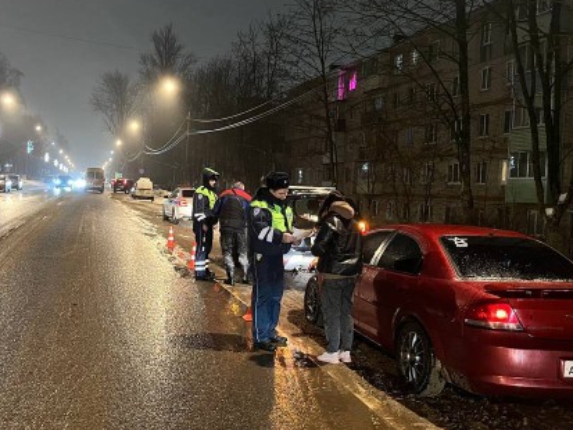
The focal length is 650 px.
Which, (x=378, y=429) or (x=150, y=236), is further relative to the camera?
(x=150, y=236)

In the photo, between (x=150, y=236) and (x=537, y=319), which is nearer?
(x=537, y=319)

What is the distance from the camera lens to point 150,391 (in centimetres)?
526

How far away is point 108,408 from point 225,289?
5832 mm

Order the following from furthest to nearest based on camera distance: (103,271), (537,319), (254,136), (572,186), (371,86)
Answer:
(254,136)
(371,86)
(572,186)
(103,271)
(537,319)

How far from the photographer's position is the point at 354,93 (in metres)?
54.3

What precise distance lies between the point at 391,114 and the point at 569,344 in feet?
142

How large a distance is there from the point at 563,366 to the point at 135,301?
6239 mm

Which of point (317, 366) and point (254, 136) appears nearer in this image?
point (317, 366)

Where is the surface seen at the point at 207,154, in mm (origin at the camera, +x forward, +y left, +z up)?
(61746, 7440, 5681)

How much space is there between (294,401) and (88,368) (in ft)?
6.51

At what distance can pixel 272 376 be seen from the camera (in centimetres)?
579

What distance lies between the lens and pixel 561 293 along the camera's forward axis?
15.3 feet

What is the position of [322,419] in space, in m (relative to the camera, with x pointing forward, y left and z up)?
(4.72, -0.26, -1.49)

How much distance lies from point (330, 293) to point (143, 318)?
2.99 metres

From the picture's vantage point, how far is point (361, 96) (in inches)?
2078

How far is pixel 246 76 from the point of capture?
2114 inches

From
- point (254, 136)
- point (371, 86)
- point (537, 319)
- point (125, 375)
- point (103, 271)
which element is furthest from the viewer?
point (254, 136)

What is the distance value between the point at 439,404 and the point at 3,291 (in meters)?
6.88

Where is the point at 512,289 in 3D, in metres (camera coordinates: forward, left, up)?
(4.68, -1.64, -0.54)

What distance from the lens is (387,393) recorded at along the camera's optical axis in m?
5.40

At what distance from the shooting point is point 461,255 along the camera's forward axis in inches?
214

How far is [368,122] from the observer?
3996cm
